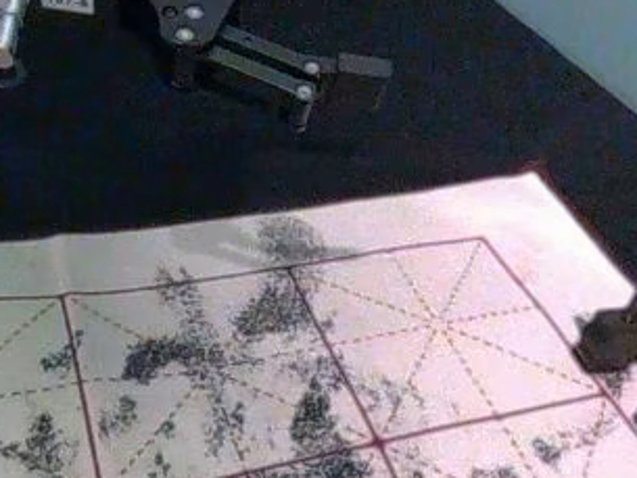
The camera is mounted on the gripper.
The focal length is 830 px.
> What is the direct line distance between the spot at (x=500, y=431) and the spot at (x=339, y=168)? Give it in millimeters.
Around 173 mm.
> distance the spot at (x=13, y=122) and the spot at (x=479, y=232)
Give it in millimeters.
Around 242 mm.
> Need the farther of the spot at (x=500, y=431) and the spot at (x=508, y=324) from the camera.
The spot at (x=508, y=324).
> Work out how far the spot at (x=376, y=293) is from the camera's viewpoint. Give it in millimeters.
Around 354 mm.
> From the camera, how far is the spot at (x=13, y=122)? Give it in millimeters.
Around 423 mm.
